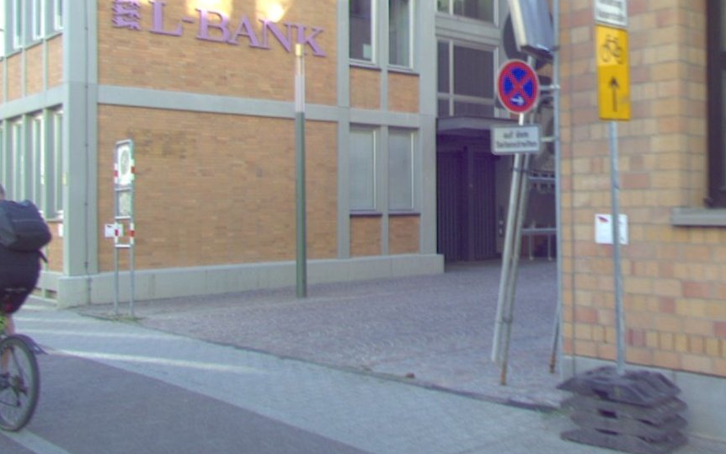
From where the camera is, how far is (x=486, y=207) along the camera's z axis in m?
25.7

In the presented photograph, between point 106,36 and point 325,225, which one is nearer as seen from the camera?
point 106,36

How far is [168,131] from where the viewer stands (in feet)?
53.9

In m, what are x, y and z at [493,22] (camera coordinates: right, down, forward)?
(4.00, -6.09, 25.29)

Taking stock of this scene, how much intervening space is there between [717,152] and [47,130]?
13632 mm

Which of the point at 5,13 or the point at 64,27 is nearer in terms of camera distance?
the point at 64,27

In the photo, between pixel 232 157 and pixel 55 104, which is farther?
pixel 232 157

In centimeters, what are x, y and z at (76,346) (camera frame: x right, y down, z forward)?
(-353, 145, 1161)

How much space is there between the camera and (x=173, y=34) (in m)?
16.5

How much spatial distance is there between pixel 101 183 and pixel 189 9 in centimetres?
356

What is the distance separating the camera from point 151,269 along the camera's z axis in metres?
16.3

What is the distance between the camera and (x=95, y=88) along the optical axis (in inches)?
616

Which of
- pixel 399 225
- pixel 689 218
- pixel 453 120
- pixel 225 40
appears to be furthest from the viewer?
pixel 453 120

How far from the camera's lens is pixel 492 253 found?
84.0ft

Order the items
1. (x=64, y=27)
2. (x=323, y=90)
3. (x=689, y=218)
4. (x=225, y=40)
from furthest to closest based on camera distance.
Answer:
(x=323, y=90), (x=225, y=40), (x=64, y=27), (x=689, y=218)

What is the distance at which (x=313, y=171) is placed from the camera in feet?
59.7

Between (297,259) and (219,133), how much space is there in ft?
10.4

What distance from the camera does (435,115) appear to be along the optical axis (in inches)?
790

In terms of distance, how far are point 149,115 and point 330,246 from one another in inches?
178

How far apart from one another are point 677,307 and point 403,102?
14459 mm

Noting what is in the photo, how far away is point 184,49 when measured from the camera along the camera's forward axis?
16609mm

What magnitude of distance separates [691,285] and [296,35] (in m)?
13.7

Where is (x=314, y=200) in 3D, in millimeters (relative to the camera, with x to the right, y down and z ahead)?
(-954, -568, 18208)
